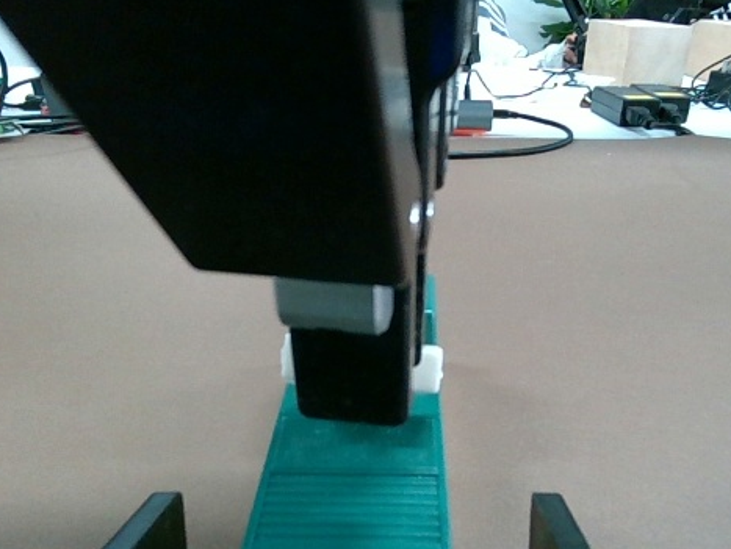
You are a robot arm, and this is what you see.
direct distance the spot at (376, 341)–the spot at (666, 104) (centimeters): 66
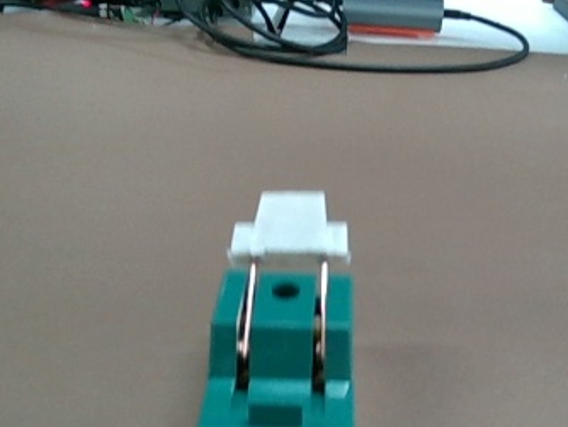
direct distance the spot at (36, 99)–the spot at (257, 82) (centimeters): 15
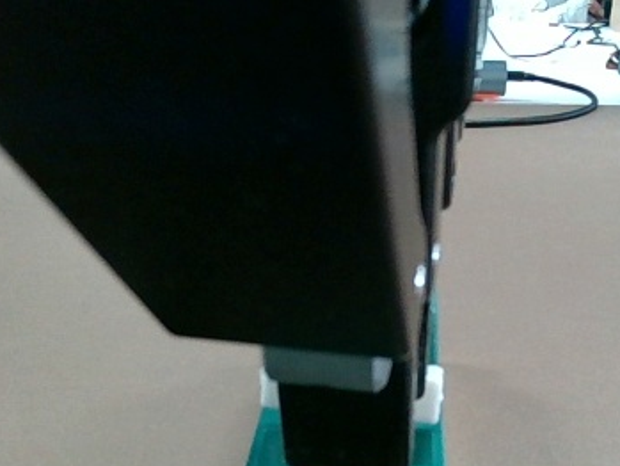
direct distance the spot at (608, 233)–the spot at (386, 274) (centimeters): 28
